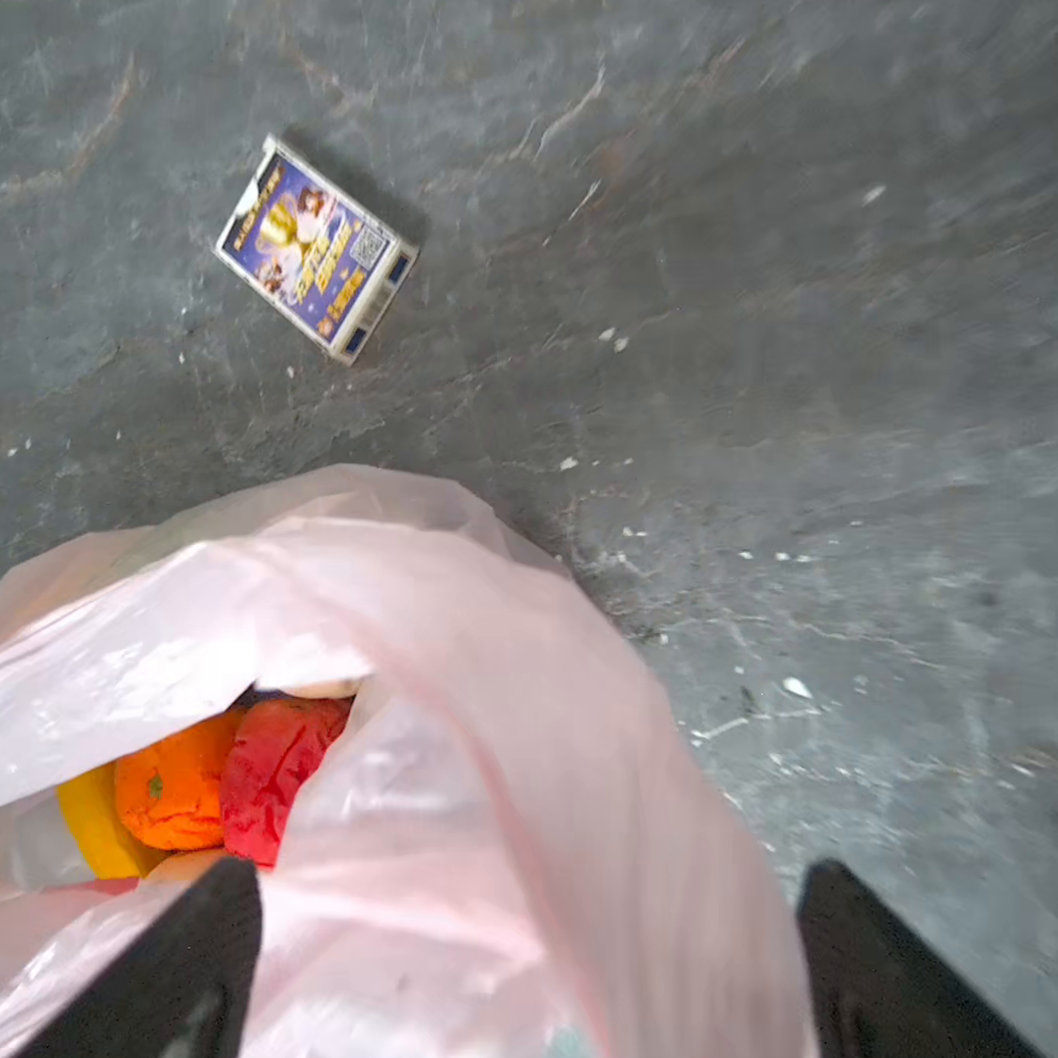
Measure the width of the small box seen at (304, 245) from the image. Measure in centimeters. 6.0 cm.
What is the true 3D distance from the small orange seen at (165, 818) to the small box seen at (304, 245)? Measure in centimeters. 25.4 cm.
Please tell me the depth of the small box seen at (304, 245) as seen from the camera. Measure in centimeters. 31.6 cm.
What's the range from the camera to the small orange seen at (165, 818)? Measure in centimeters. 30.2 cm.
